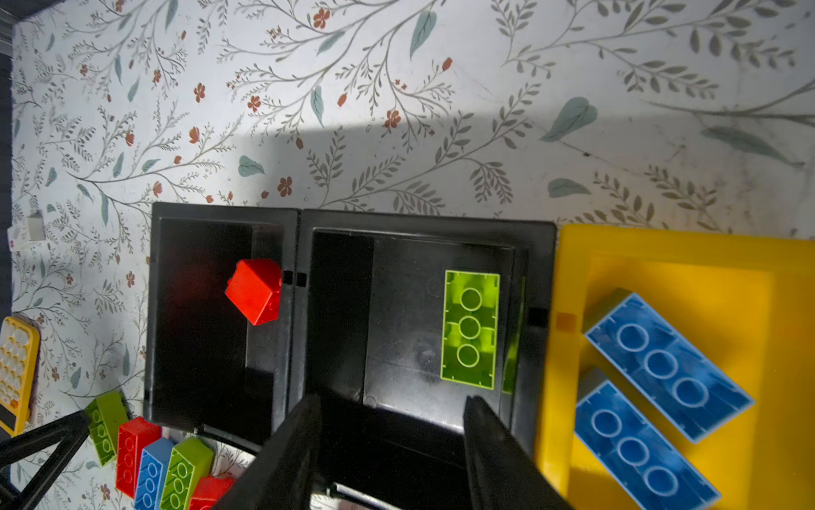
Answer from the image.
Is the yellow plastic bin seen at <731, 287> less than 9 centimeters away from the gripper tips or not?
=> No.
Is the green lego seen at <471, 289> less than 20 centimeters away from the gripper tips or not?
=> Yes.
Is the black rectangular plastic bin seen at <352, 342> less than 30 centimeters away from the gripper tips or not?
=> Yes.
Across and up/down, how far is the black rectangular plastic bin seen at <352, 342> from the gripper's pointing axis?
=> 3.1 centimeters to the left and 5.3 centimeters down.
